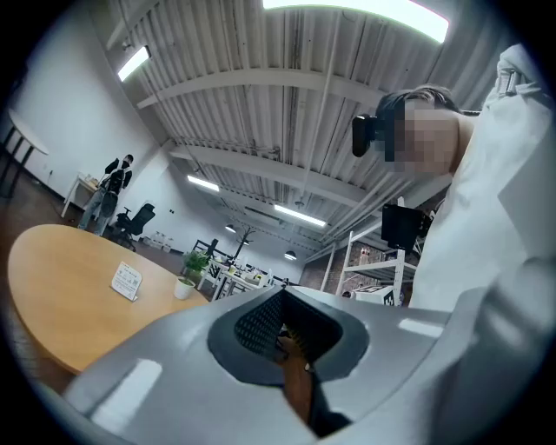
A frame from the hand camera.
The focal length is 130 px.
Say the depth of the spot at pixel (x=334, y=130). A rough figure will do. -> 1.6 metres.
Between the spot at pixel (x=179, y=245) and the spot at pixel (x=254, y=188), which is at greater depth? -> The spot at pixel (x=179, y=245).
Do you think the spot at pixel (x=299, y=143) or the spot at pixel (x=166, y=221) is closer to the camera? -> The spot at pixel (x=299, y=143).
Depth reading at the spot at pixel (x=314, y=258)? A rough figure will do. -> 5.0 metres.
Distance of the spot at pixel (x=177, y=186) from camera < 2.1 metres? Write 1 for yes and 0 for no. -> 0
